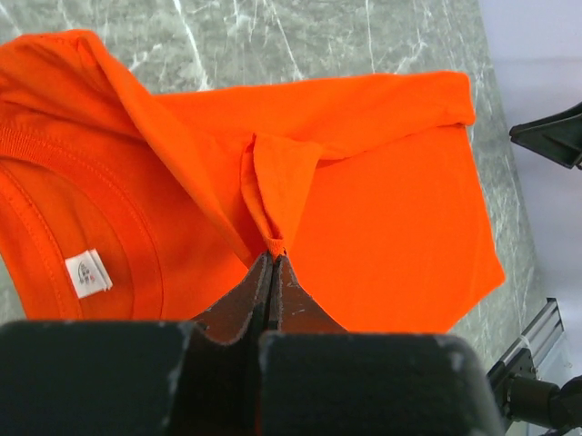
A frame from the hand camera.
1. Need the farther of the surface at (227, 322) and the surface at (185, 198) from the camera.
1. the surface at (185, 198)
2. the surface at (227, 322)
1. the surface at (185, 198)
2. Hey, which is nearer the camera, the surface at (506, 130) or the surface at (309, 230)?
1. the surface at (506, 130)
2. the surface at (309, 230)
2. the surface at (309, 230)
3. Need the closer of the surface at (196, 193) and the surface at (486, 116) to the camera.
1. the surface at (196, 193)
2. the surface at (486, 116)
1. the surface at (196, 193)
4. Give me the range from the camera to the surface at (35, 211).
1. 0.103 metres
2. 0.219 metres
2. 0.219 metres
